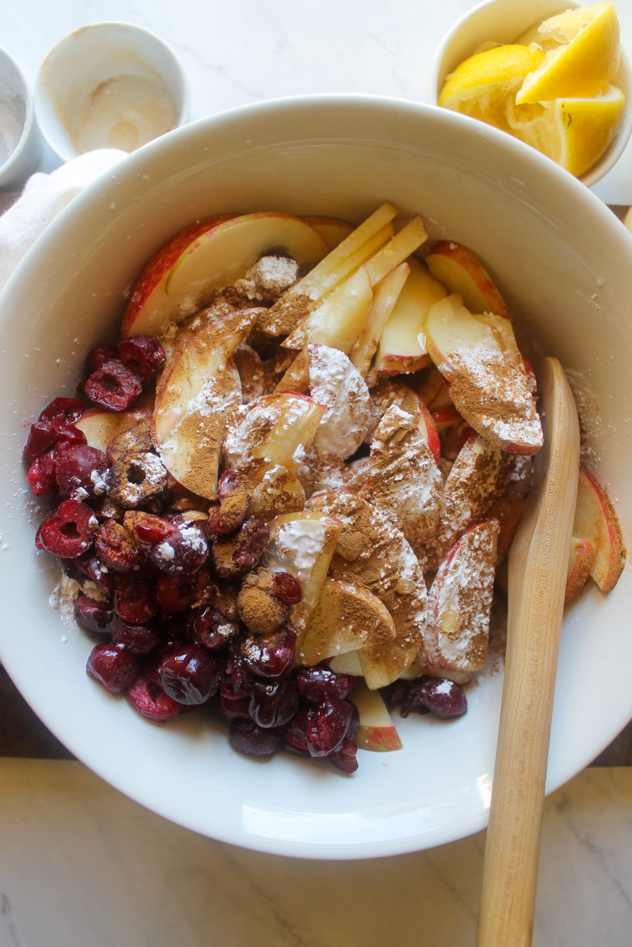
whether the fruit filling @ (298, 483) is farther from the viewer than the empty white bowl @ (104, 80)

nope

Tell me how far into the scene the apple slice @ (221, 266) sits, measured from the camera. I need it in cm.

Around 28.2 cm.

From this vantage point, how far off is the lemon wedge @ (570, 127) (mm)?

Maybe 310 mm.

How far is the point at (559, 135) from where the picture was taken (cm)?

Its depth is about 31.4 cm.

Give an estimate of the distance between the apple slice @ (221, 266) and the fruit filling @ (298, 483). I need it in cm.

8.5 cm or so.

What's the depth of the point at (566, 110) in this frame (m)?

Maybe 0.308 m.

